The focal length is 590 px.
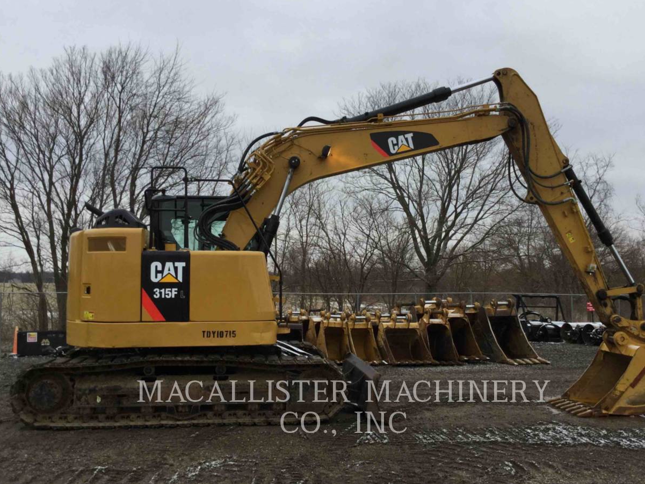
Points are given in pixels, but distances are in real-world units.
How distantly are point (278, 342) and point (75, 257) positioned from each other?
9.15 feet

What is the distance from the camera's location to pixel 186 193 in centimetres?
698

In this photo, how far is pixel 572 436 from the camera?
6216 millimetres

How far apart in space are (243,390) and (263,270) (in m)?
1.38

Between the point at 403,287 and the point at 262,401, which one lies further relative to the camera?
the point at 403,287

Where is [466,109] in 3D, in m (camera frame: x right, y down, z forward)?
(2.01, -1.84, 8.21)

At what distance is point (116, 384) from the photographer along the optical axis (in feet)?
21.4

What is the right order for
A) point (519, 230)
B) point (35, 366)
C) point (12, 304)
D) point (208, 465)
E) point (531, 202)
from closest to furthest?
point (208, 465), point (35, 366), point (531, 202), point (12, 304), point (519, 230)

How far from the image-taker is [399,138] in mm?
7672

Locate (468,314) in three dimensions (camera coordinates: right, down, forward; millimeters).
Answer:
(3309, 1643, 13216)

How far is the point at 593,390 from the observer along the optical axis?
7648 millimetres

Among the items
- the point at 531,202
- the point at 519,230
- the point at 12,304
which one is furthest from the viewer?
the point at 519,230

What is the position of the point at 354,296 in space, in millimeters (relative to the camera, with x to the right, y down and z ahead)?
(1204, 2045, 21833)

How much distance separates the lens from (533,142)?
308 inches

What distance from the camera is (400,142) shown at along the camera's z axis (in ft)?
25.1

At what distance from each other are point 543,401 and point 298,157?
15.8 ft

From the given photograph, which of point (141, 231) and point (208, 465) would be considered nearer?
point (208, 465)

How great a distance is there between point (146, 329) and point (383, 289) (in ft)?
68.7

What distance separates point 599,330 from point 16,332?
49.1 feet

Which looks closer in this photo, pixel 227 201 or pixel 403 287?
pixel 227 201

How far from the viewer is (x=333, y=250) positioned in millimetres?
26870

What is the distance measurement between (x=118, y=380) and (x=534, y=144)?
19.6 ft

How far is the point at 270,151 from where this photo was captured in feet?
24.4
